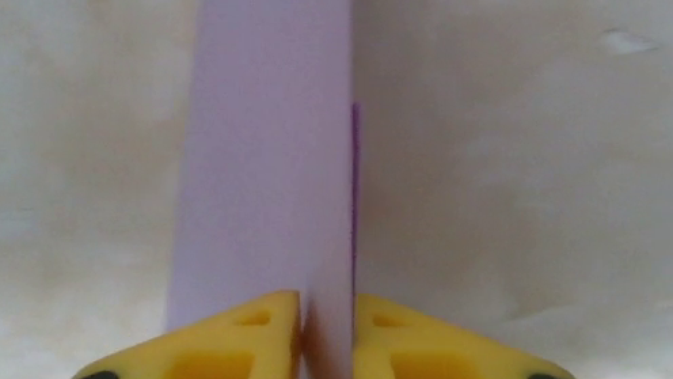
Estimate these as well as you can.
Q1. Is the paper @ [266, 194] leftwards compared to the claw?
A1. Yep

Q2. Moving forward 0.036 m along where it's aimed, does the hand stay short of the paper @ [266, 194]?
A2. Yep

